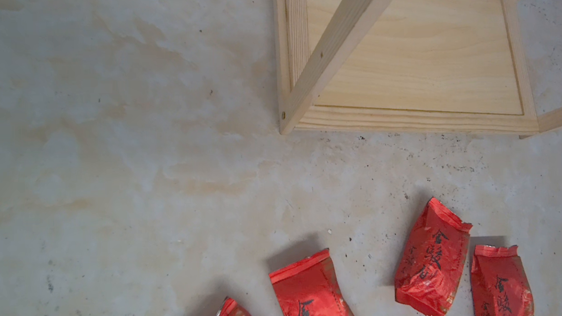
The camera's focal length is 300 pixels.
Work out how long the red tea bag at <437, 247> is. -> 93 mm.
